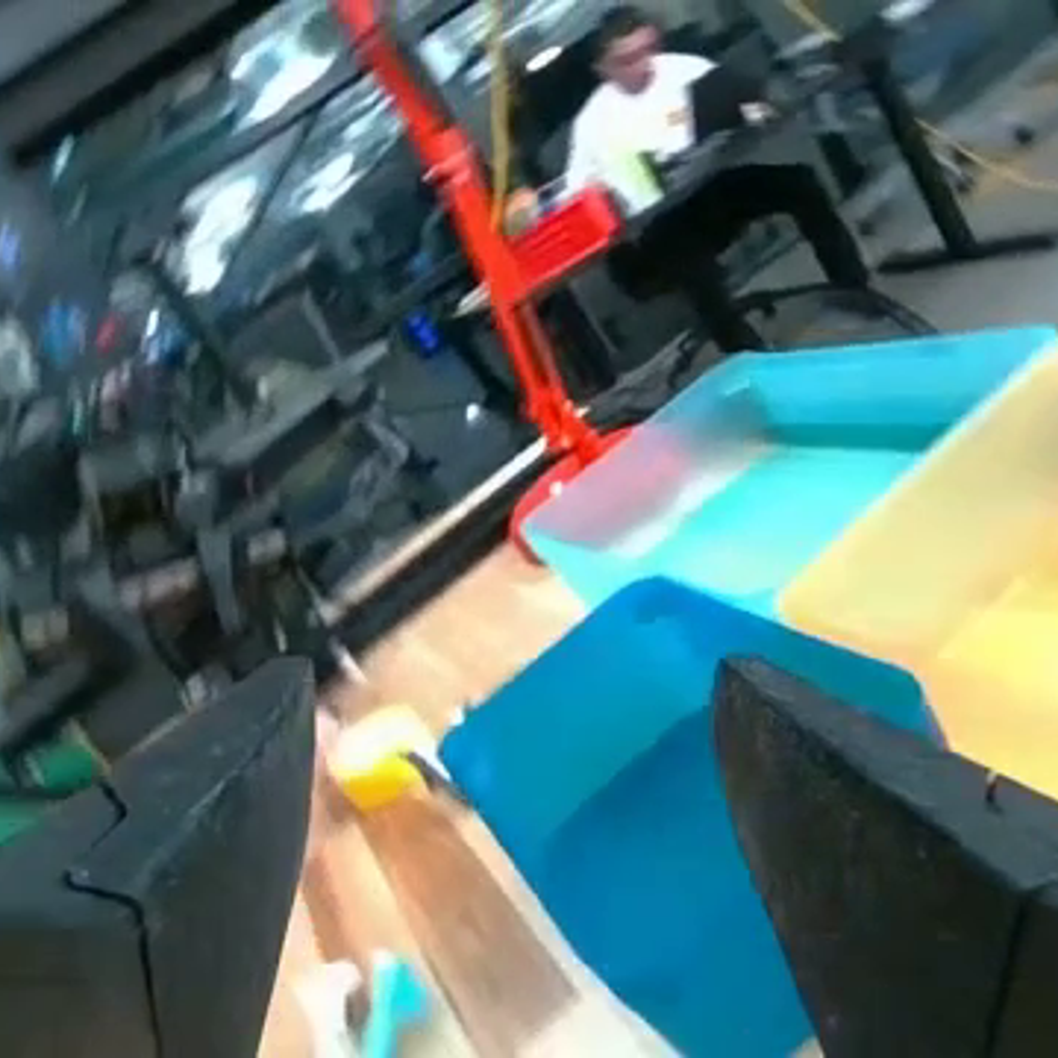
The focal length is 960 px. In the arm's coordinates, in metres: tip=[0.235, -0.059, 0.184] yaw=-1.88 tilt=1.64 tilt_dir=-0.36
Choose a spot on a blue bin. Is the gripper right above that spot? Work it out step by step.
Blue bin: pixel (580, 753)
Going straight down, the gripper lands: below the image
Error right in the image ≈ -0.055 m
Error up in the image ≈ 0.290 m
Image right, in the arm's axes = (cos(yaw), sin(yaw)) = (cos(-1.88), sin(-1.88)) = (-0.304, -0.953)
Image up, in the arm's axes = (-sin(yaw), cos(yaw)) = (0.953, -0.304)
Move = error right × image right + error up × image up = -0.055 × (-0.304, -0.953) + 0.290 × (0.953, -0.304) = (0.293, -0.036) m
Target = tip + move = (0.235, -0.059) + (0.293, -0.036) = (0.528, -0.095) m
Length of the move = √(0.293² + (-0.036)²) = 0.295 m
Lined up (within 0.02 m)? 0.295 ≥ 0.02, so no
